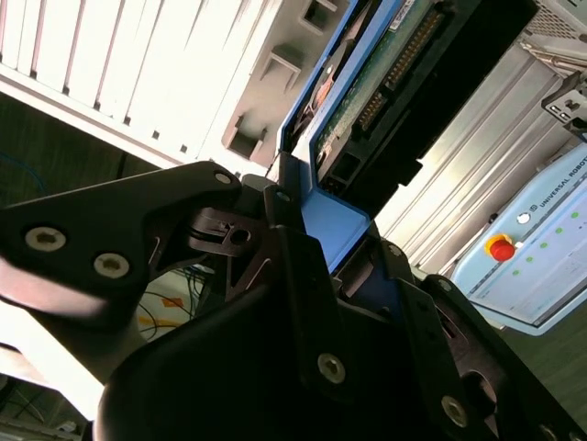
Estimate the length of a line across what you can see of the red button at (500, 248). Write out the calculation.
True span: about 3.1 cm
Edge pixels: (494, 242), (510, 258)
Span in the image = sqrt((510 - 494)^2 + (258 - 242)^2) = 23 px
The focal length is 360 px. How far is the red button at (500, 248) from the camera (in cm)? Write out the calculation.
Depth = focal length * true span / span in the image = 360 * 3.1 / 23 = 48.5 cm
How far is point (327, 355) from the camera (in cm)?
6.9
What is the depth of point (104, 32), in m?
0.42
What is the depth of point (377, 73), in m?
0.12
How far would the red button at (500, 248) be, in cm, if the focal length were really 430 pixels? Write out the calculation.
Depth = focal length * true span / span in the image = 430 * 3.1 / 23 = 58.0 cm
